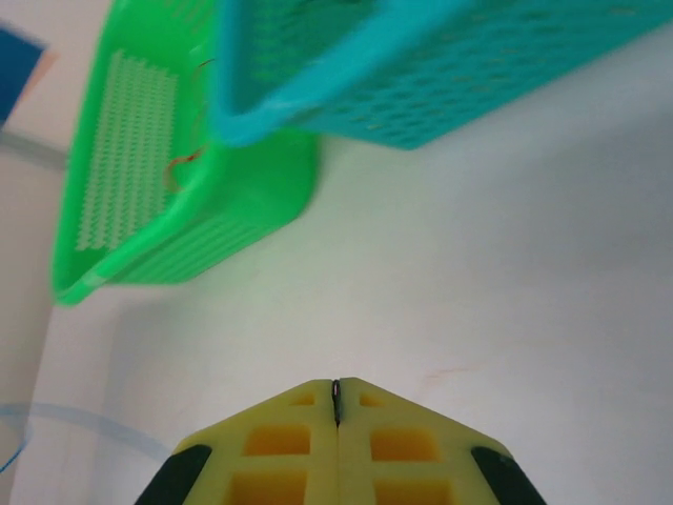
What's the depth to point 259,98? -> Somewhere near 19.1 cm.
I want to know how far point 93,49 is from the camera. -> Around 55.4 cm.
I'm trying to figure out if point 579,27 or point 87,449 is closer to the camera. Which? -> Point 579,27 sits closer.
